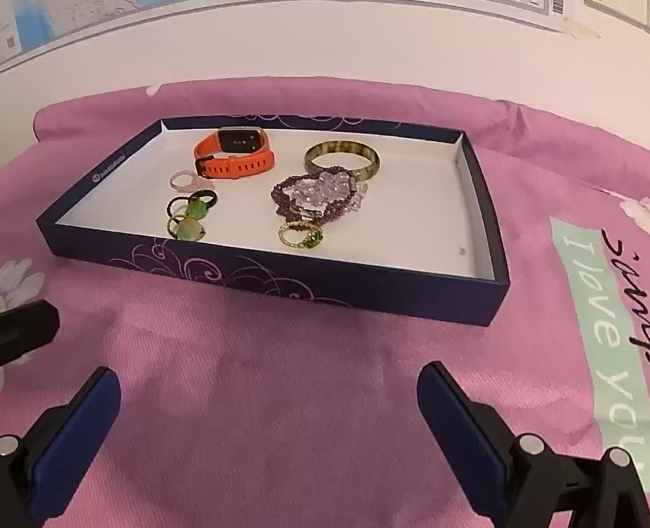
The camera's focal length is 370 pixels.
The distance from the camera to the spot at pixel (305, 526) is 4 inches.
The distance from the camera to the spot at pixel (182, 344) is 7 inches.
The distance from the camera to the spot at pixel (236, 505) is 4 inches.
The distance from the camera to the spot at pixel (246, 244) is 9 inches.
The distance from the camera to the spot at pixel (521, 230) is 9 inches.
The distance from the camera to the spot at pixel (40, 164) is 14 inches.
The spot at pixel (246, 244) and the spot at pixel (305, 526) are 6 inches apart.
